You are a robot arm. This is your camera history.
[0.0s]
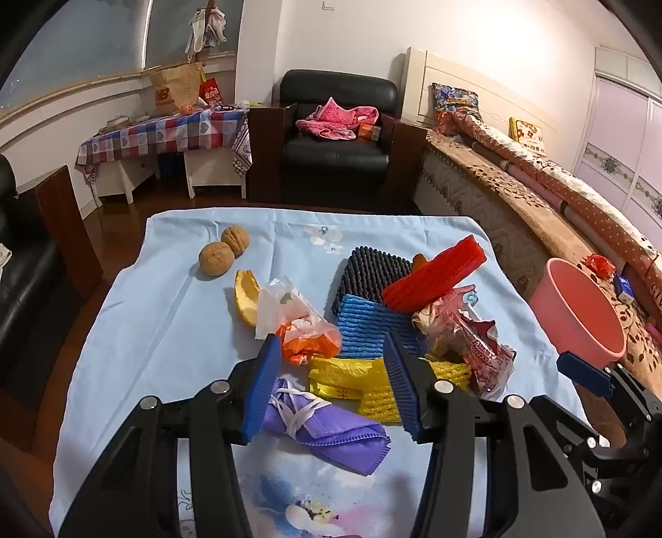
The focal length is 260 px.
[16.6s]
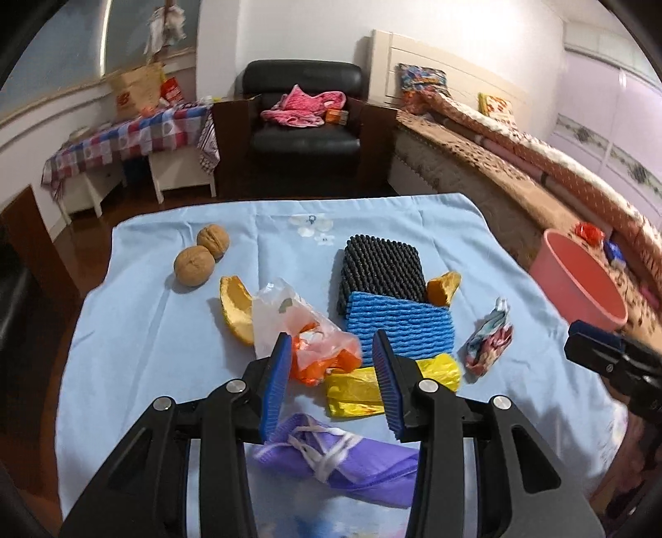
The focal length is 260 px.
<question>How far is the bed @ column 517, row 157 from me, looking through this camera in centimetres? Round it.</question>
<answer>72 centimetres</answer>
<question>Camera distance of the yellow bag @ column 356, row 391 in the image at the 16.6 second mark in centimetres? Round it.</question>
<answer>14 centimetres</answer>
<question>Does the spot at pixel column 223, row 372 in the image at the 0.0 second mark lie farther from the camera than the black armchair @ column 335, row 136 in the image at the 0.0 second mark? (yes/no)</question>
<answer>No</answer>
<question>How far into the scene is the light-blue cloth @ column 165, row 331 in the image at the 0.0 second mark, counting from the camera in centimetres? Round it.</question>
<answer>19 centimetres</answer>
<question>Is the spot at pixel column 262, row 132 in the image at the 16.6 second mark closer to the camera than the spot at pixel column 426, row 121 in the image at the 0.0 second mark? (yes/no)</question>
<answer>Yes</answer>
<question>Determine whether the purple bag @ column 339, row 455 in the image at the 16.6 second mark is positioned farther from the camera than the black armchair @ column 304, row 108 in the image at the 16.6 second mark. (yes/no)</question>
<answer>No</answer>
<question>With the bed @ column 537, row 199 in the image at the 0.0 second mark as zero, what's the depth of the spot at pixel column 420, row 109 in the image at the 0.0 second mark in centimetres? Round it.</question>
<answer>81 centimetres</answer>
